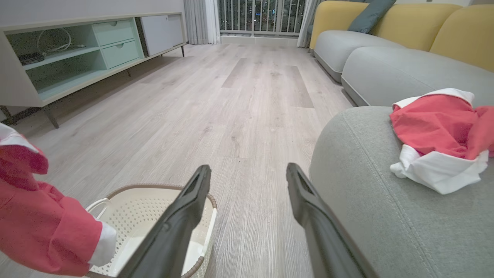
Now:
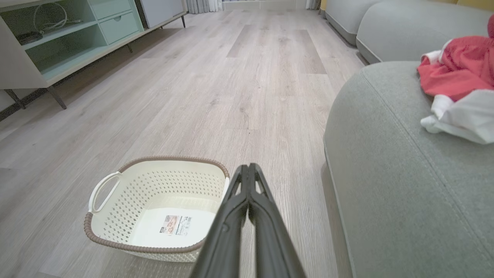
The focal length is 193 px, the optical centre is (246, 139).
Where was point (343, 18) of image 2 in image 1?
[330, 58]
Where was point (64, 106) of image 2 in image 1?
[56, 125]
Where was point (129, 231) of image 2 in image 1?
[111, 260]
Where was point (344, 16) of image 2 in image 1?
[331, 56]
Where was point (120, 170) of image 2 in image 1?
[108, 197]
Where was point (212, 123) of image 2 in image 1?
[203, 151]
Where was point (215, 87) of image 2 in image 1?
[209, 115]
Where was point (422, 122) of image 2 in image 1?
[391, 167]
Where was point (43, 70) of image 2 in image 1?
[40, 89]
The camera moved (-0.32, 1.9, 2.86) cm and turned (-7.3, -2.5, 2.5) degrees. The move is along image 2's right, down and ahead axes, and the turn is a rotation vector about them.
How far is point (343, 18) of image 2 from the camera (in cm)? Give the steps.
Same point in image 1: (330, 58)
Lens distortion: small
Without the rotation = (330, 58) rotated by (7.3, 2.5, -2.5) degrees = (342, 21)
Shift in y = 21 - 18 = 3 px, too small to triangulate
Depth by eye ≈ 170.9 cm
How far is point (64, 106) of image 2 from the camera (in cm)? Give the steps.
Same point in image 1: (56, 125)
Lens distortion: too large to triangulate
Depth by eye ≈ 107.5 cm
